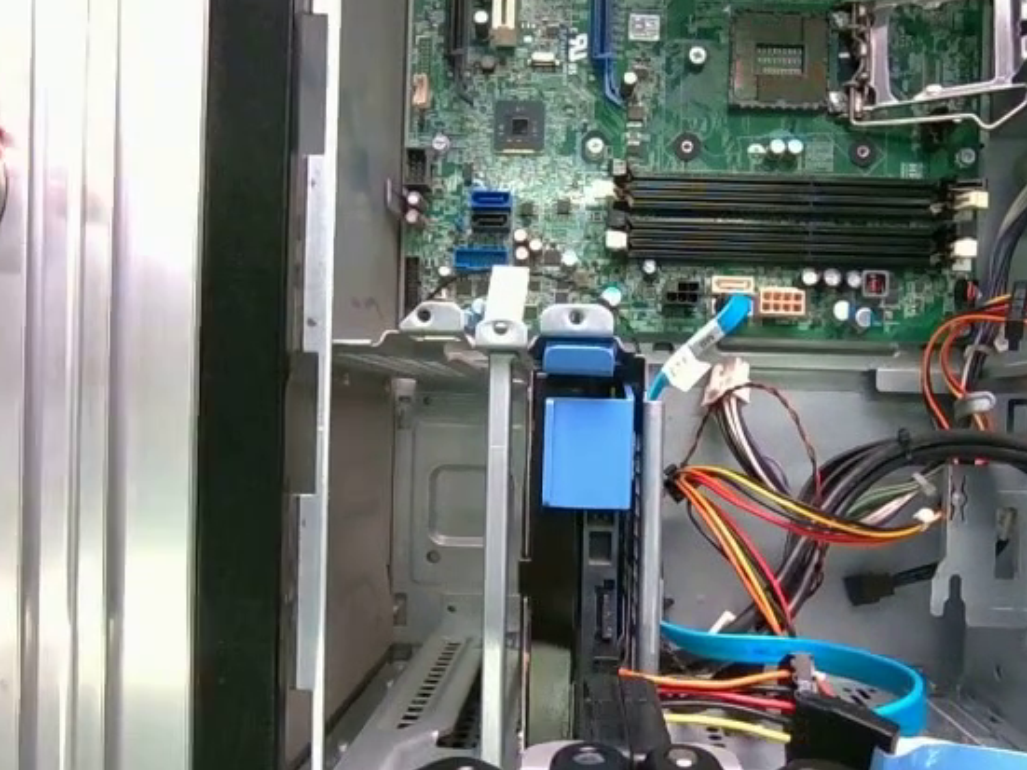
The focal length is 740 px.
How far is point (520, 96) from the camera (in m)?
0.312
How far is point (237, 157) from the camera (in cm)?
15.8
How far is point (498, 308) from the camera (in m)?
0.250
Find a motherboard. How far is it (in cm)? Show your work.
Position in the image: (636, 135)
Opposite edges: (405, 156), (977, 156)
Apparent size = 977 - 405 = 572 px
Physical size ≈ 24.0 cm
Distance from the camera = focal length × physical size / apparent size = 740 × 24.0 / 572 = 31.0 cm
